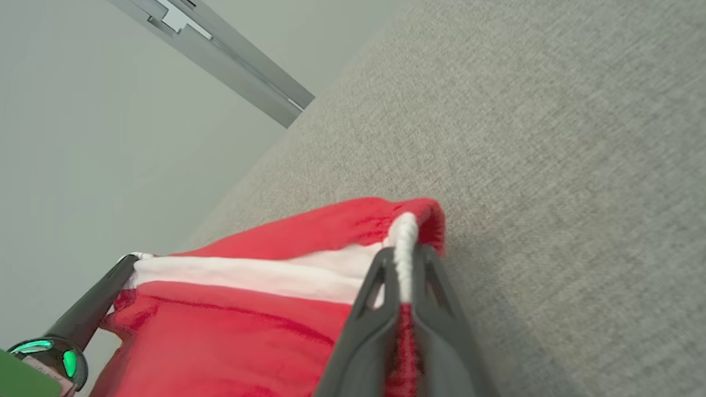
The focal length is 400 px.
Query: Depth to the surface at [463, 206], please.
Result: About 130 mm.
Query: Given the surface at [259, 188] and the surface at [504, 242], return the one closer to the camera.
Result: The surface at [504, 242].
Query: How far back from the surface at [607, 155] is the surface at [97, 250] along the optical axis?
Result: About 684 mm.
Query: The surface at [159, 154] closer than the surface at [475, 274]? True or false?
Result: False.
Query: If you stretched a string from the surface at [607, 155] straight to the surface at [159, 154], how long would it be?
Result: About 699 mm.
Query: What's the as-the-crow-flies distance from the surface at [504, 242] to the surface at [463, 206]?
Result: About 23 mm.
